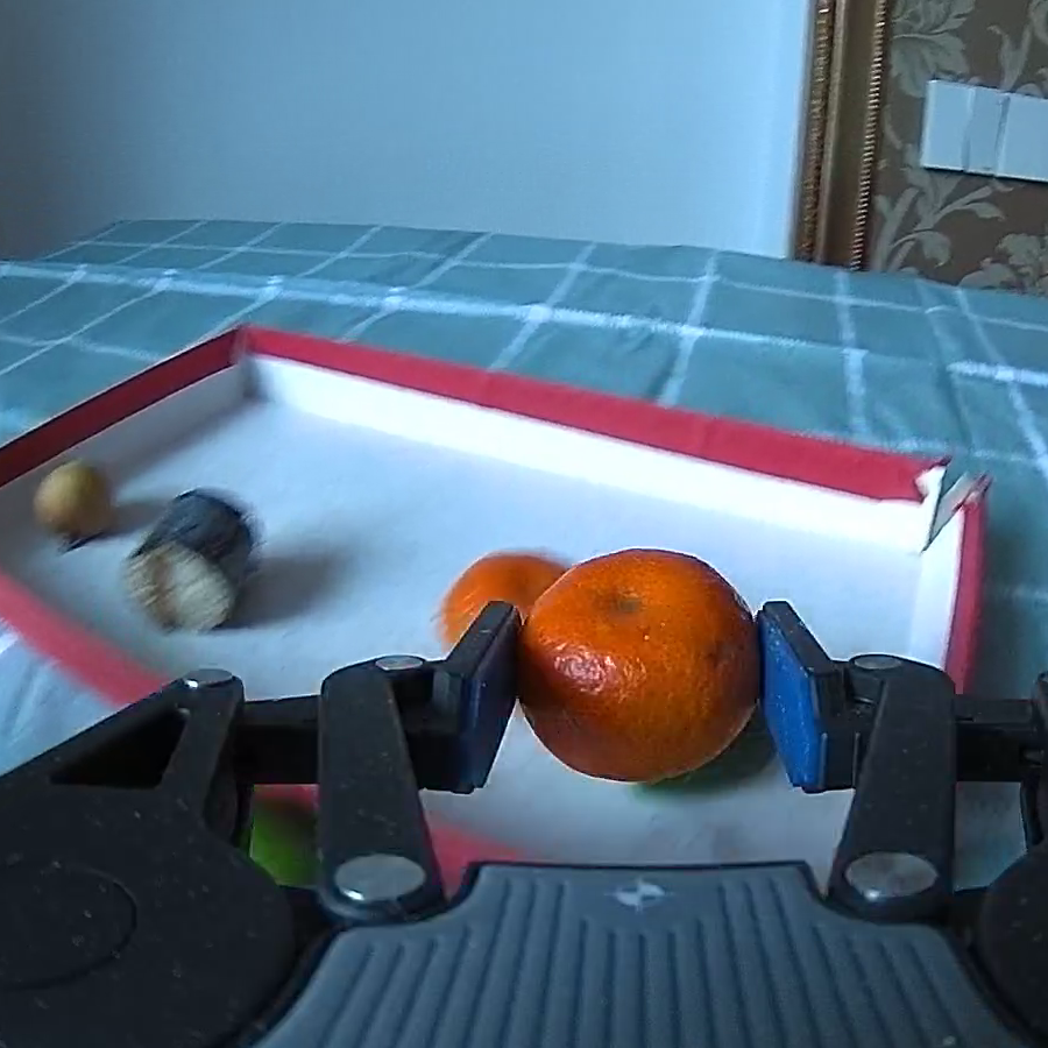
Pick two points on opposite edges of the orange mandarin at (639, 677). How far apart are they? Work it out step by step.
True size ≈ 3.8 cm
Endpoints: (639, 549), (639, 784)
Size in the image = 784 − 549 = 235 px
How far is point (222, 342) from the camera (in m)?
0.370
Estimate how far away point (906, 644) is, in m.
0.255
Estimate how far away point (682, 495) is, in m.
0.323
